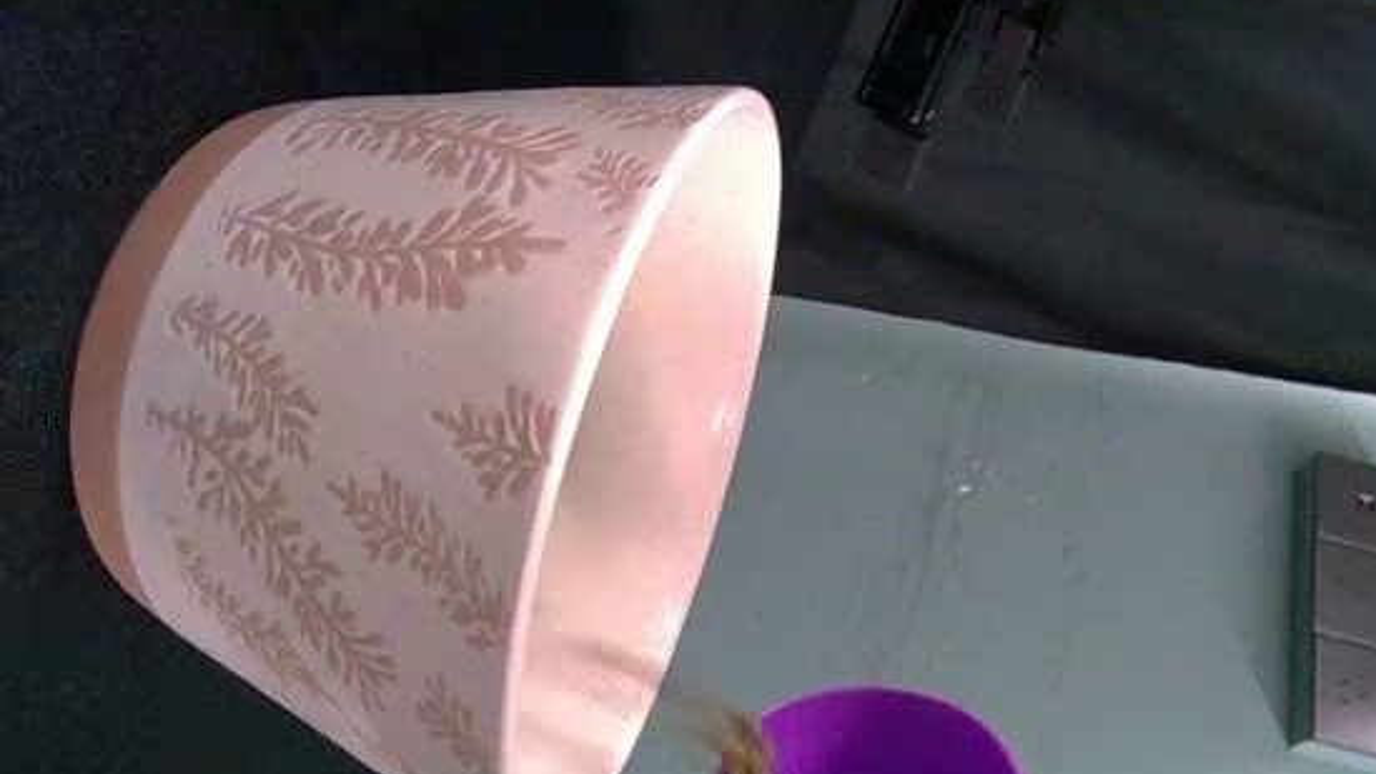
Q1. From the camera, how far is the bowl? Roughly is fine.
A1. 12 cm or so.

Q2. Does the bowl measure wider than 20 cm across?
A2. Nope

